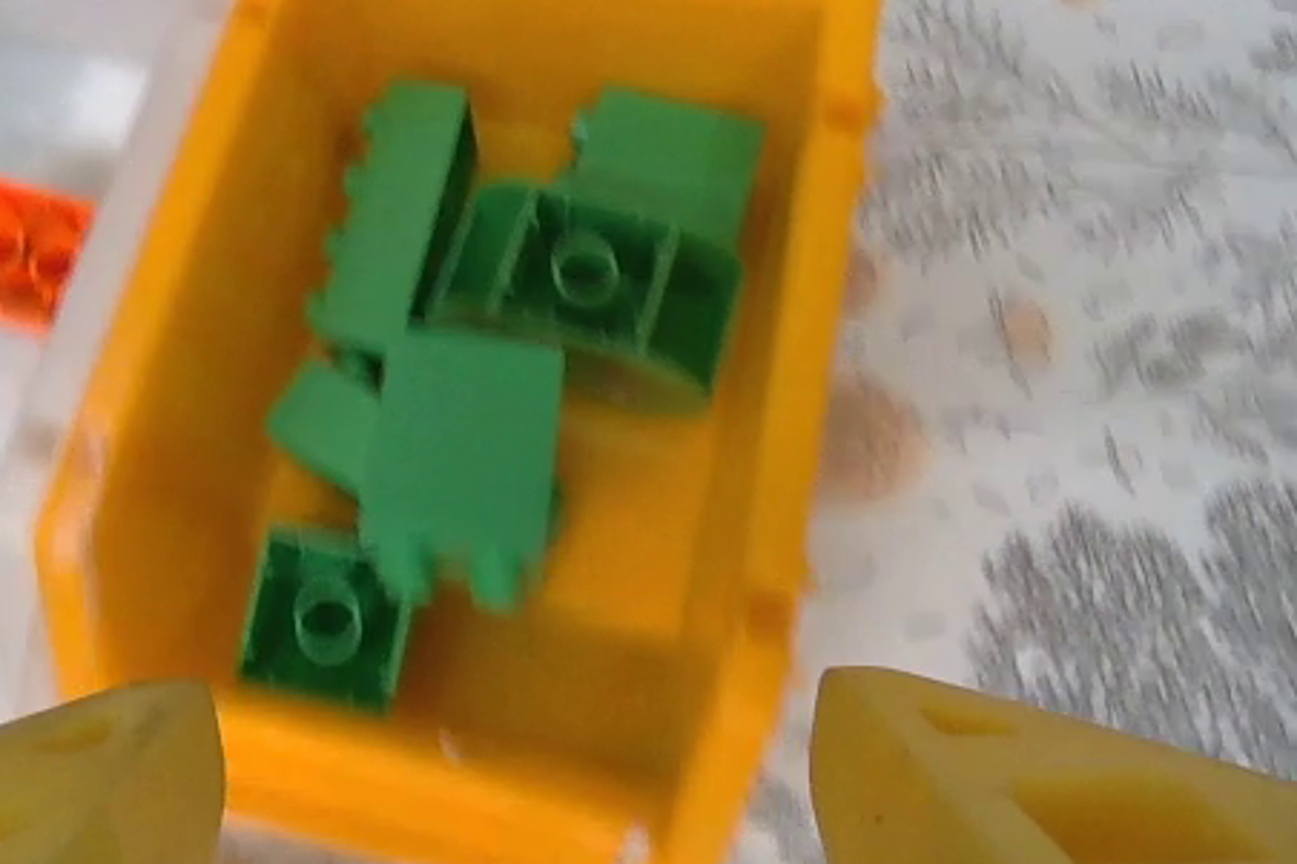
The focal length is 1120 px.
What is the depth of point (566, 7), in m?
0.235
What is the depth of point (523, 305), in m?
0.229
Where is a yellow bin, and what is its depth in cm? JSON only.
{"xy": [569, 744], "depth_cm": 23.5}
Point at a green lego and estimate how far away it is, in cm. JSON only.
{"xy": [328, 635], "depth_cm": 21.9}
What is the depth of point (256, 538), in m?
0.246
